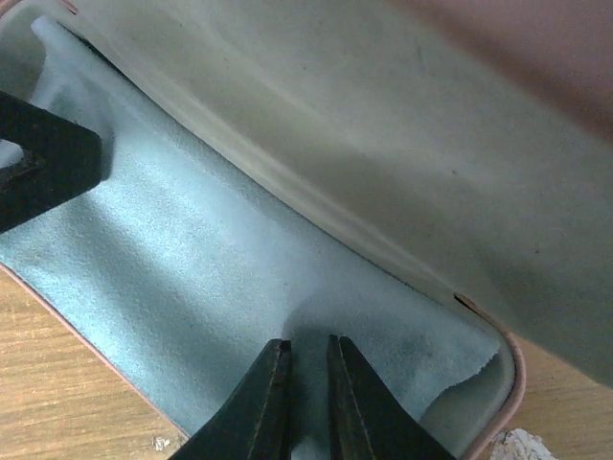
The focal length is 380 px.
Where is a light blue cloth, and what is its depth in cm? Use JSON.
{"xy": [177, 264], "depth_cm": 10.0}
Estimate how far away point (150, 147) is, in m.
0.10
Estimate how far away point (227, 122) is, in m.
0.08
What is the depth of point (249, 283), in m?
0.10
